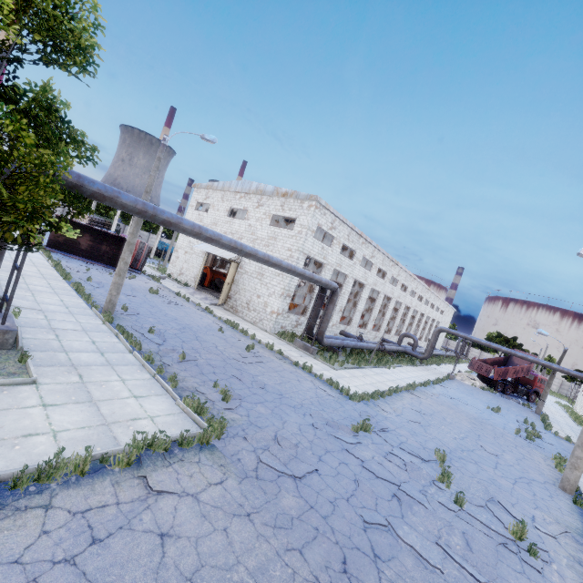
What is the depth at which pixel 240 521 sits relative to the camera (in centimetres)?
538

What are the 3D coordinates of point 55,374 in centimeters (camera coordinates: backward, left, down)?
(-782, 634, 224)

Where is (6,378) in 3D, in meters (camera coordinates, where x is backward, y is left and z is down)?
(-7.00, 6.84, 2.09)

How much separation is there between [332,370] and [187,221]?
12.5 meters

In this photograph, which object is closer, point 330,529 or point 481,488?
point 330,529

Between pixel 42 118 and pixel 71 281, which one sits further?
pixel 71 281

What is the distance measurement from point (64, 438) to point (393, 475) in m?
8.48

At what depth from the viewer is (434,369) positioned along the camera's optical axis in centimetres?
3644

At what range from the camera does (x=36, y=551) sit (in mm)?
3857

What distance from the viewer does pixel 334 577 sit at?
16.2 ft

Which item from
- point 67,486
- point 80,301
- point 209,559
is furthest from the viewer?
point 80,301

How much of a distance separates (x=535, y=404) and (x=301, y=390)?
1536 inches

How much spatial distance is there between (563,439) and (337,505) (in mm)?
26013

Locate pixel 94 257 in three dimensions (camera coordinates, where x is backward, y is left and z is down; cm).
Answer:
(-2666, 1803, -312)

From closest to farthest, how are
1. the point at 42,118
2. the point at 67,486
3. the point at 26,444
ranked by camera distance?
the point at 67,486, the point at 26,444, the point at 42,118

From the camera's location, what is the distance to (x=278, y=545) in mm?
5176

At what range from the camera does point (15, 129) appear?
500cm

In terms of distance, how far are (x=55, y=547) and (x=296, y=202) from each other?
76.4ft

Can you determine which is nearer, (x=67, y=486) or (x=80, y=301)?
(x=67, y=486)

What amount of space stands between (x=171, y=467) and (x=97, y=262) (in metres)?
26.0

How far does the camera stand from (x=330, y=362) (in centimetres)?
2027

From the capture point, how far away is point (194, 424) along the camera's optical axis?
25.6 ft

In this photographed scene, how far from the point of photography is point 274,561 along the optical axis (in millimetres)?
4855
